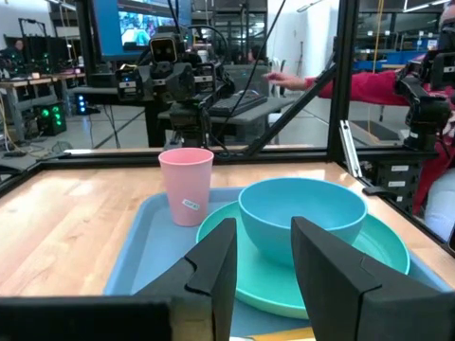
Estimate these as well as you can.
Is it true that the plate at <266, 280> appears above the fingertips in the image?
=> No.
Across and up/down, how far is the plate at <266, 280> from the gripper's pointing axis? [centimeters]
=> The in-plane displacement from the gripper axis to the plate at <266, 280> amounts to 2.8 centimeters right and 18.0 centimeters down.
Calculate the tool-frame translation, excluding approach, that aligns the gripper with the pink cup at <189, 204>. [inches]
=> It's 3.0 inches left and 5.7 inches down in the gripper's frame.
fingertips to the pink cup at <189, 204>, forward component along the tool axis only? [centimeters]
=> Roughly 32.0 centimeters ahead of the tips.
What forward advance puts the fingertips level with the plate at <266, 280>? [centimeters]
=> 19.3 centimeters from the fingertips.
